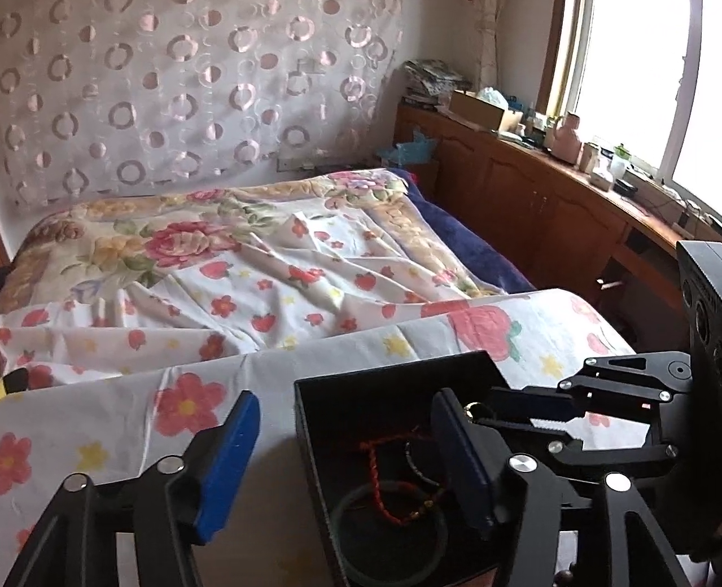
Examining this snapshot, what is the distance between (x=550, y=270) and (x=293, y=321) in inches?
45.32

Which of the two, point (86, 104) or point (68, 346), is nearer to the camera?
point (68, 346)

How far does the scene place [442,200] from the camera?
1.824m

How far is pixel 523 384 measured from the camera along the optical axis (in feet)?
0.890

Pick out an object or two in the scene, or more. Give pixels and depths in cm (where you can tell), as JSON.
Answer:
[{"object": "dark bangle", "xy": [336, 526]}, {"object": "gold ring", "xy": [473, 408]}, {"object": "bed", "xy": [235, 263], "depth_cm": 79.3}, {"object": "green bangle", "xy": [348, 557]}, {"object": "red cord bracelet", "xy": [382, 467]}, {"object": "black open box", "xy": [314, 433]}]

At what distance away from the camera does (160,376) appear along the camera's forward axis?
8.99 inches

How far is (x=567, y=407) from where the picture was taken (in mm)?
154

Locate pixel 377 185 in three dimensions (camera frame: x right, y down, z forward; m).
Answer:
(0.060, -0.383, 1.200)

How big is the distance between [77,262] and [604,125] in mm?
2268

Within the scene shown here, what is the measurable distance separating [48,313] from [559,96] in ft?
7.563

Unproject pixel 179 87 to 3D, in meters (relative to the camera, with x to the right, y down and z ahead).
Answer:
(-0.874, -1.028, 1.314)

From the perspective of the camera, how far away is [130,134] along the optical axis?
1324 mm

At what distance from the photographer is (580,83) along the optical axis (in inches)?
53.16

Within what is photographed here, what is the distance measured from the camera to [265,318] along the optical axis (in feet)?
2.188

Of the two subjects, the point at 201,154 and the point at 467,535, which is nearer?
the point at 467,535

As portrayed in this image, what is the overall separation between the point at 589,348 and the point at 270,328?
0.537 meters

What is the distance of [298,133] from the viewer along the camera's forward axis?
1779 millimetres

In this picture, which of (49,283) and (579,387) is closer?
(579,387)
